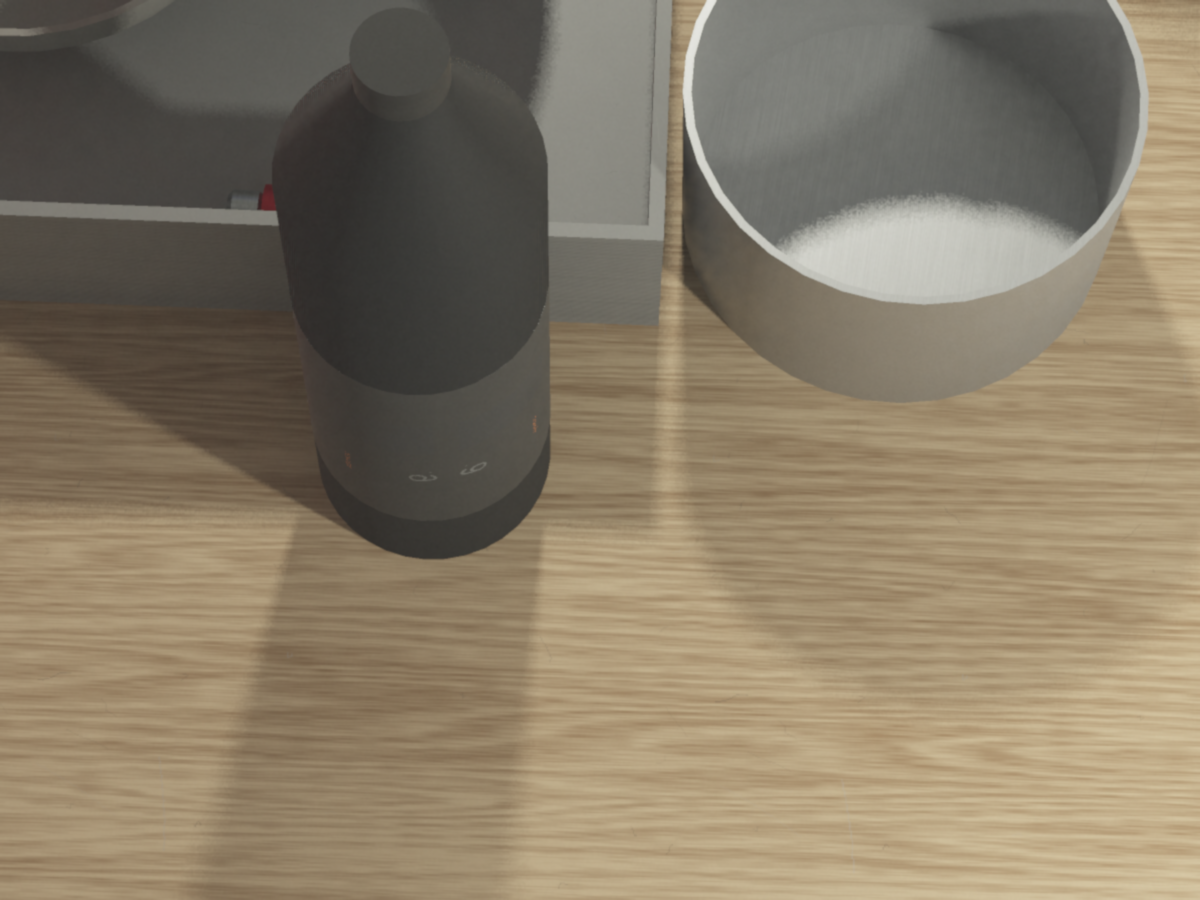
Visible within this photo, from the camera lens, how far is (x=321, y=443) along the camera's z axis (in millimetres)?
1289

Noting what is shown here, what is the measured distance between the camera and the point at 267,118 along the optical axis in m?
1.402

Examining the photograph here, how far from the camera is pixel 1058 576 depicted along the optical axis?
1.335 m

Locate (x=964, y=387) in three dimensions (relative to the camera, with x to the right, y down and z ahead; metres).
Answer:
(0.138, -0.024, 1.357)

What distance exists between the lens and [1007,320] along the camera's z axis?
130.5 centimetres

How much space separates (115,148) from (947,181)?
1.065 ft

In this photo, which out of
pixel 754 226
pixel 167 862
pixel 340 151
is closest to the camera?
pixel 340 151

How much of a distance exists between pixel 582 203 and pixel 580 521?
0.131 metres

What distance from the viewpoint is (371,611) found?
132.7 centimetres

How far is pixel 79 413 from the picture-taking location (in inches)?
53.41

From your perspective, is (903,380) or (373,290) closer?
(373,290)

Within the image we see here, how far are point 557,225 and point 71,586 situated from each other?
22.6 centimetres

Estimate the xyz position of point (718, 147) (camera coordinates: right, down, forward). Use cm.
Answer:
(4.6, -11.8, 139.8)

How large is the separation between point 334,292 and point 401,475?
0.459 ft

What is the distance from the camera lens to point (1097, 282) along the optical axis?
138.2 cm

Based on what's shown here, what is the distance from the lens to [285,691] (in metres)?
1.315

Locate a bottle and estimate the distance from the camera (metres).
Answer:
(420, 289), 1.119 metres

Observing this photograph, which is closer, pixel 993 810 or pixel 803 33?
pixel 993 810
